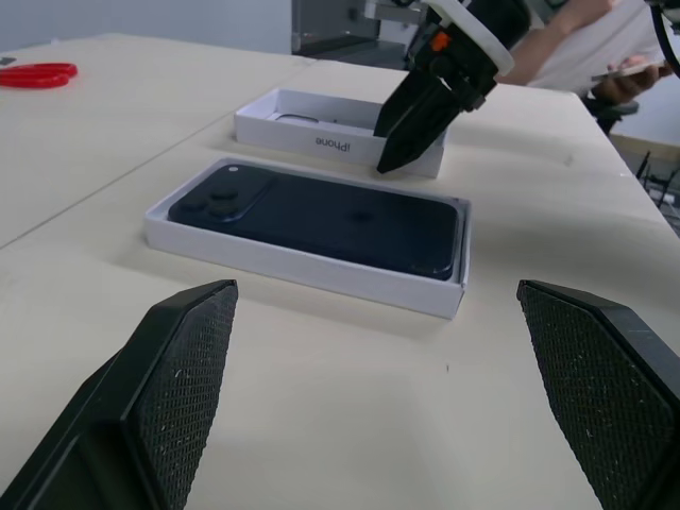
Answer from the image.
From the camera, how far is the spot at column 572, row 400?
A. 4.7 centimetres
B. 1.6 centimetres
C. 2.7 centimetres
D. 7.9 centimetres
D
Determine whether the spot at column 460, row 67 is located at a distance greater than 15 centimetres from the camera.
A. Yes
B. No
A
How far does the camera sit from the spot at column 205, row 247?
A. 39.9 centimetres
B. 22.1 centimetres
B
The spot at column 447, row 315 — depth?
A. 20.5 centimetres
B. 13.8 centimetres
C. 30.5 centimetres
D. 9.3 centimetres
A
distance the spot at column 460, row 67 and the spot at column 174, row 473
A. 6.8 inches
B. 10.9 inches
B
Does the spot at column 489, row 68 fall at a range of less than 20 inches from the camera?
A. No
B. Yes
B
